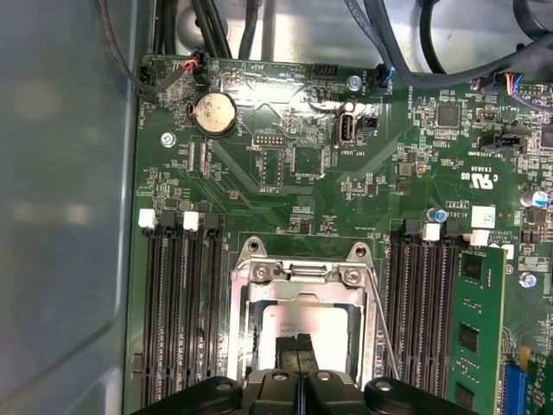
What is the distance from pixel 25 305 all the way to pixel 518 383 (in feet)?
0.73

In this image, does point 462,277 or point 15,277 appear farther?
point 462,277

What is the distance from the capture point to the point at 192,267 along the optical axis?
0.17 m

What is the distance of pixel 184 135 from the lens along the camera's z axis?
17.6 centimetres

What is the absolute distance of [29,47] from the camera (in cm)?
9.8

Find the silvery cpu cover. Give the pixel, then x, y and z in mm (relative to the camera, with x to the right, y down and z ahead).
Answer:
[298,272], at (12, 31, 172)

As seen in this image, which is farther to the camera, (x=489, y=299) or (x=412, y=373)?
(x=412, y=373)

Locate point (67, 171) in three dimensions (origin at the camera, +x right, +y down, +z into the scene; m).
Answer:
(-0.074, -0.014, 0.121)

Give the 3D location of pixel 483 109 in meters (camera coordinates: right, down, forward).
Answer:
(0.112, -0.055, 0.182)

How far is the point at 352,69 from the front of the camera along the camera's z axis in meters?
0.18

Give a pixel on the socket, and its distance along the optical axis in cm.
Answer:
(386, 332), 17.8 cm

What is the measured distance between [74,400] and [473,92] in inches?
9.28

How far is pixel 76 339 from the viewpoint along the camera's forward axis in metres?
0.13

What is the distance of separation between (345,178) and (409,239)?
1.75 inches

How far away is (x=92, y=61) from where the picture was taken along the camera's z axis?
13.4 cm

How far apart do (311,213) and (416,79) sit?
0.08 m

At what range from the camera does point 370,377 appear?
0.18 m

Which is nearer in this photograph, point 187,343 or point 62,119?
point 62,119

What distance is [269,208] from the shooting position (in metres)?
0.18
